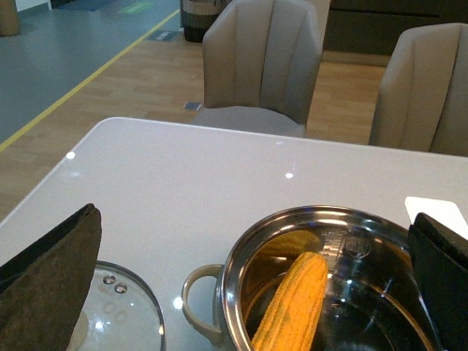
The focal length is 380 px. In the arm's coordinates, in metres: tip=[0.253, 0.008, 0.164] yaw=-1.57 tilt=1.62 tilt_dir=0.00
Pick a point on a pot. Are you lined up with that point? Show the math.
Pot: at (239, 271)
Spot straight below the gripper: below the image
Offset right in the image ≈ 0.016 m
Offset up in the image ≈ 0.179 m
Image right, in the arm's axes = (cos(yaw), sin(yaw)) = (cos(-1.57), sin(-1.57)) = (0.001, -1.000)
Image up, in the arm's axes = (-sin(yaw), cos(yaw)) = (1.000, 0.001)
Move = offset right × image right + offset up × image up = 0.016 × (0.001, -1.000) + 0.179 × (1.000, 0.001) = (0.179, -0.016) m
Goal = tip + move = (0.253, 0.008) + (0.179, -0.016) = (0.432, -0.008) m
Length of the move = √(0.179² + (-0.016)²) = 0.180 m
Lined up (within 0.02 m)? 0.180 ≥ 0.02, so no
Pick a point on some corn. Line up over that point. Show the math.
Corn: at (294, 306)
Spot straight below the gripper: below the image
Offset right in the image ≈ 0.065 m
Offset up in the image ≈ 0.150 m
Image right, in the arm's axes = (cos(yaw), sin(yaw)) = (cos(-1.57), sin(-1.57)) = (0.001, -1.000)
Image up, in the arm's axes = (-sin(yaw), cos(yaw)) = (1.000, 0.001)
Move = offset right × image right + offset up × image up = 0.065 × (0.001, -1.000) + 0.150 × (1.000, 0.001) = (0.150, -0.065) m
Goal = tip + move = (0.253, 0.008) + (0.150, -0.065) = (0.403, -0.057) m
Length of the move = √(0.150² + (-0.065)²) = 0.163 m
Already lined up (within 0.02 m)? 0.163 ≥ 0.02, so no
